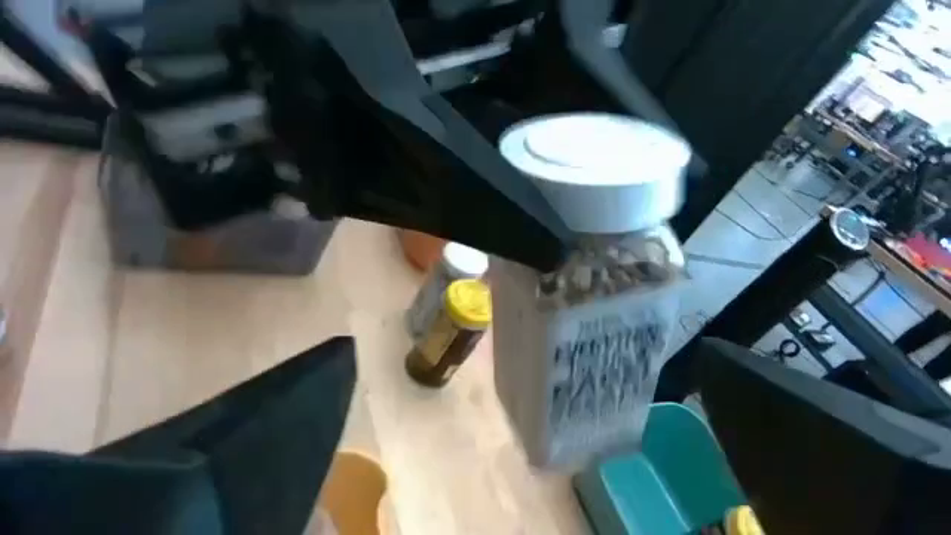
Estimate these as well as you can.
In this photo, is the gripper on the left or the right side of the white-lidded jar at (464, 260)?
right
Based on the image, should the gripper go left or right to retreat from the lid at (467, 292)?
right
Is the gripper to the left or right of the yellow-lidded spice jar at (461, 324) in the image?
right
